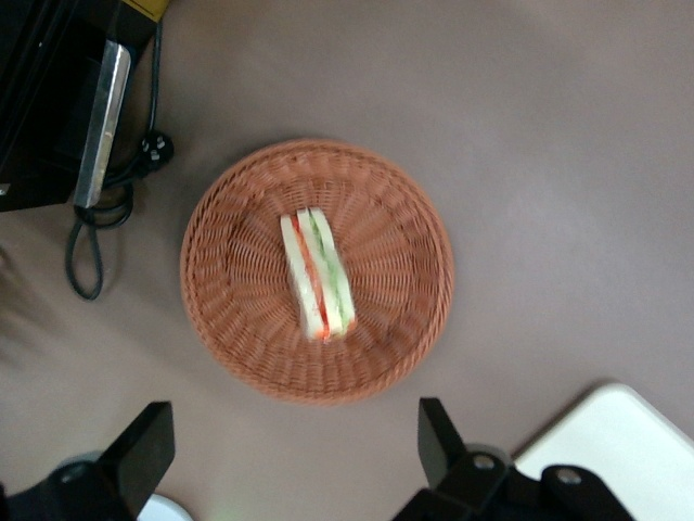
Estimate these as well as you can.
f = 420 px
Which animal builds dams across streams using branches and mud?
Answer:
Beavers build dams out of branches and mud.
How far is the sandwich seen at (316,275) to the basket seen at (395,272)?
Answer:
11.0 cm
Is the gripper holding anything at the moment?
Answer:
No, the gripper's black jaws are apart with nothing held between them.
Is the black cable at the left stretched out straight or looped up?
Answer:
The black cable is looped up in a bundle.
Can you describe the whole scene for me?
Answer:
The camera looks down on a plain greyish surface with a round woven basket near the middle and a layered white, red and green sandwich inside it. A black appliance-like object with a metal strip and a black cable is at the upper left, and a white object with rounded corners is at the lower right. Black gripper parts show along the bottom edge.
